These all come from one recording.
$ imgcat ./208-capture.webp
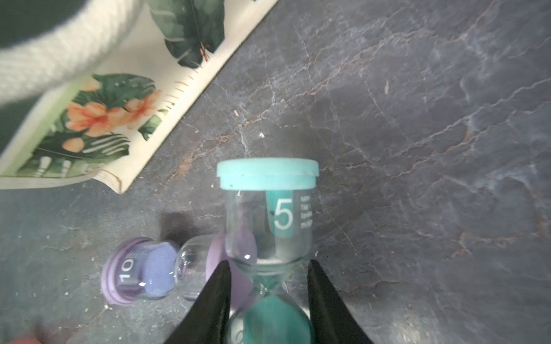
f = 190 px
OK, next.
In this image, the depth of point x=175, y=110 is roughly 17.4 cm.
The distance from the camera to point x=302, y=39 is 14.2 cm.
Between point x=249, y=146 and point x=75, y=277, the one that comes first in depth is point x=249, y=146.
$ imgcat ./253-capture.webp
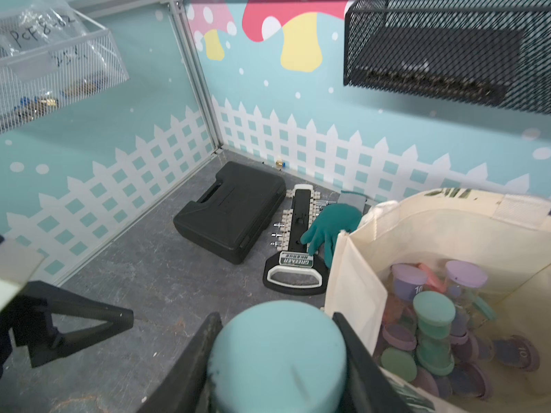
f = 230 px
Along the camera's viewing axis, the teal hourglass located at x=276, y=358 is 7.4 cm out.
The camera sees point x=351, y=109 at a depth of 51.2 cm.
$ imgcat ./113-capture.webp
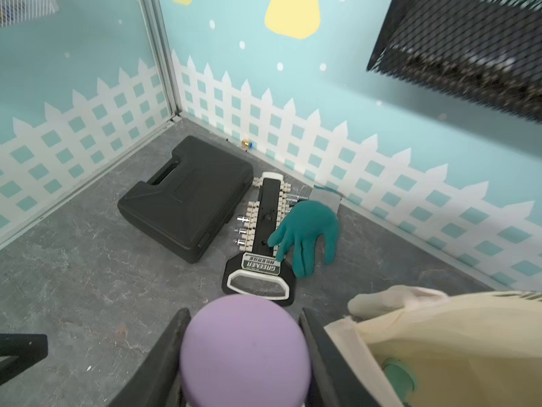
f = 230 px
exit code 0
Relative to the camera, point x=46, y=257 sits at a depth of 39.7 cm.
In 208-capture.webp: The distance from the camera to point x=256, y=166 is 7.7 cm.
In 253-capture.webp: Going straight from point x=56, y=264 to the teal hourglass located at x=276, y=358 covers 76.4 cm.
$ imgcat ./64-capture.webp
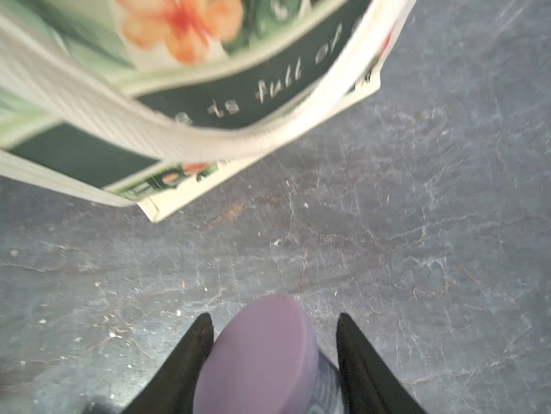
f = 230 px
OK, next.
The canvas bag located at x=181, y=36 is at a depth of 10.0 cm.
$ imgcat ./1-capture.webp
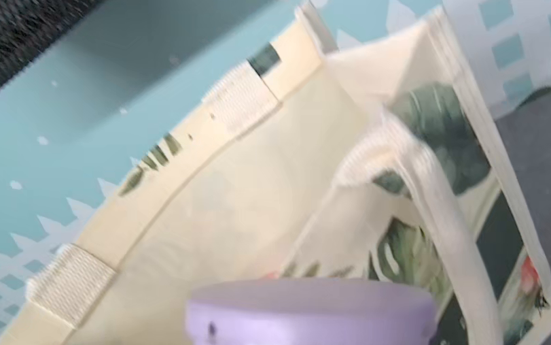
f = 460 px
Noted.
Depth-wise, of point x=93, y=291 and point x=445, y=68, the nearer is point x=445, y=68.
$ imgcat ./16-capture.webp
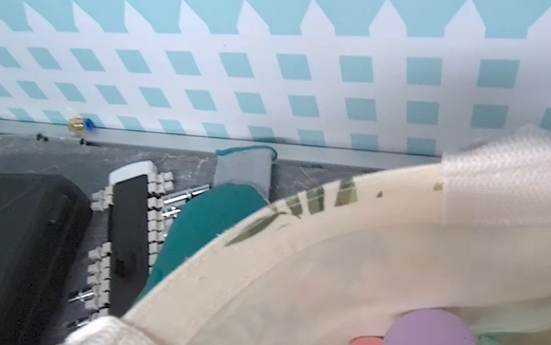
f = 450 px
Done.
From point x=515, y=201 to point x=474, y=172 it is 2.0 cm.
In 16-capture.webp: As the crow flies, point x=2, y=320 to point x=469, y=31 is 45.0 cm.
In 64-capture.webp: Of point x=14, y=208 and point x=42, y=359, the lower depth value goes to point x=42, y=359.
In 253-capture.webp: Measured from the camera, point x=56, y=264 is 59.4 cm away.
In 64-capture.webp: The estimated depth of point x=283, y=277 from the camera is 22.7 cm.
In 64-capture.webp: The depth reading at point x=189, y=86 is 12.0 cm.
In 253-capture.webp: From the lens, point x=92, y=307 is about 19.6 cm away.
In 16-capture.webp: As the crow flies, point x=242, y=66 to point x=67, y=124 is 29.4 cm.
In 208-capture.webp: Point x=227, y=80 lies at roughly 16.2 cm from the camera.
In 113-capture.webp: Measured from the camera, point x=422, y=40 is 20.4 cm away.
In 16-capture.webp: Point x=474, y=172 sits 14.7 cm from the camera.
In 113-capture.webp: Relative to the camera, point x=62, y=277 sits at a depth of 38.3 cm.
